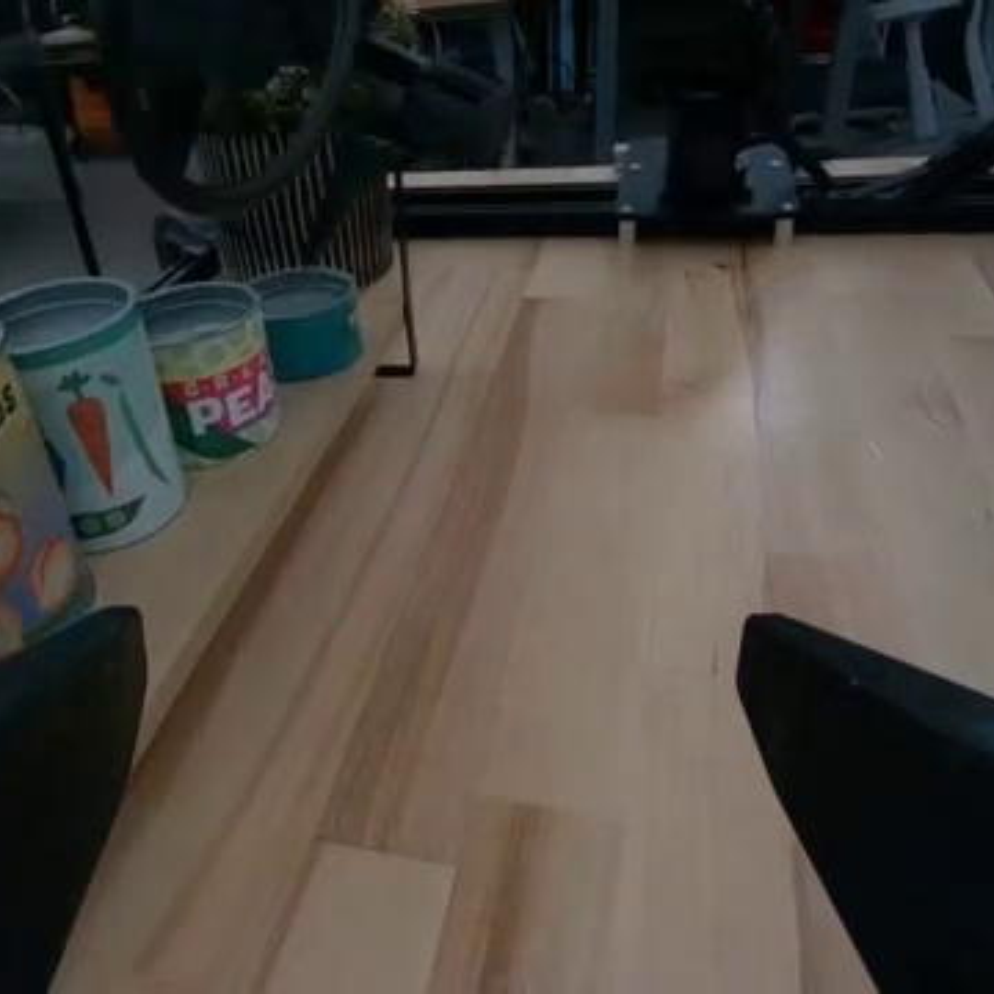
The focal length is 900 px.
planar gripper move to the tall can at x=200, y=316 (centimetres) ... 9 to the left and 0 up
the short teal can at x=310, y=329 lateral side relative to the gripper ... left
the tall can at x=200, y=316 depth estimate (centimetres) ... 39
